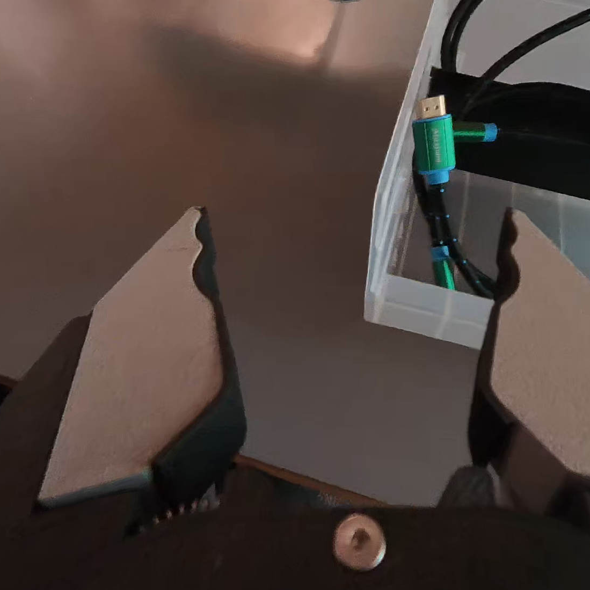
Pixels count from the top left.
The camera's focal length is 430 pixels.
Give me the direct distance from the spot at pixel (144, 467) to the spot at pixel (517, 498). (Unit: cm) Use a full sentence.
The distance from the spot at pixel (144, 467) to the spot at pixel (517, 498) is 5.7cm.
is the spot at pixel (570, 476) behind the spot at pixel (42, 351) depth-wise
no
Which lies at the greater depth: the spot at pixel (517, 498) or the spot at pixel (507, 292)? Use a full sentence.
Of the two, the spot at pixel (517, 498) and the spot at pixel (507, 292), the farther is the spot at pixel (507, 292).
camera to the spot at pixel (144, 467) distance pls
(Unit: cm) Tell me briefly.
The spot at pixel (144, 467) is at a depth of 6.8cm.
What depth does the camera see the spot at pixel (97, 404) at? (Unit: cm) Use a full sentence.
The camera sees the spot at pixel (97, 404) at a depth of 7.8cm.
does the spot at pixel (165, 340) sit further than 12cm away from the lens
no
